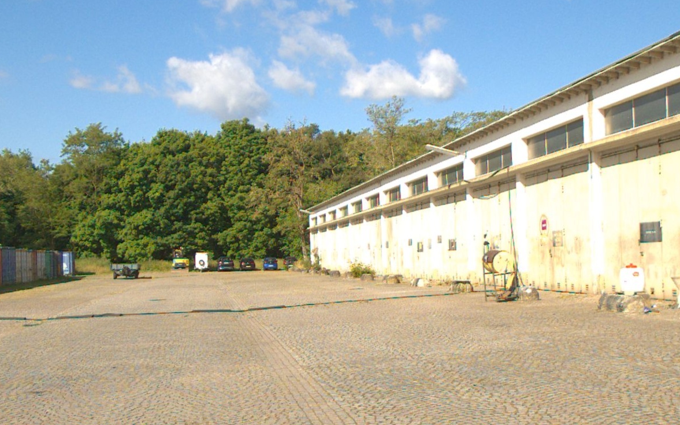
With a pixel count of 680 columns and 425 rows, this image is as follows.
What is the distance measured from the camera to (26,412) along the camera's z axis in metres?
9.33

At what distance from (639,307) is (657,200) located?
4.60 meters

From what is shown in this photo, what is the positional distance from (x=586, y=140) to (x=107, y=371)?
17311mm

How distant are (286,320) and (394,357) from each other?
10052mm

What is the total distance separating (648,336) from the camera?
1460 centimetres

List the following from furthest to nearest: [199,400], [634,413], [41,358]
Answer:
[41,358]
[199,400]
[634,413]

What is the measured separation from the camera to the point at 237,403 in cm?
972

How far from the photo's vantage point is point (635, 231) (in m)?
23.7

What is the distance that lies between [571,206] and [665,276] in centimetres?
575

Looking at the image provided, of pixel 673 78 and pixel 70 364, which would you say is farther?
pixel 673 78

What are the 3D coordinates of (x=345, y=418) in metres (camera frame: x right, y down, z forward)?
(0.05, 1.88, 8.83)

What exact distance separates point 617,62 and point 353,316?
347 inches

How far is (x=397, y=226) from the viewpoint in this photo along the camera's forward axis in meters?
51.9

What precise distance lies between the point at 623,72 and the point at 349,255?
44444 mm

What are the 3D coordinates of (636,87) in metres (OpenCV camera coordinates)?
(7.24, -2.90, 23.20)

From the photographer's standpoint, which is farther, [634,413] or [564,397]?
[564,397]

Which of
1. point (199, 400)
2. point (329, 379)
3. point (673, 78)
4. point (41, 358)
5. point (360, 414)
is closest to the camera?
point (360, 414)

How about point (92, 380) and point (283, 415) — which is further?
point (92, 380)

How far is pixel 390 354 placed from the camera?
14230 millimetres

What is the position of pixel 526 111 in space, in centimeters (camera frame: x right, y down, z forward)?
(595, -305, 3018)

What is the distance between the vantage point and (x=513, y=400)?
928cm

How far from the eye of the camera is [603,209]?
2555 cm

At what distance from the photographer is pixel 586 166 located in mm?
26747
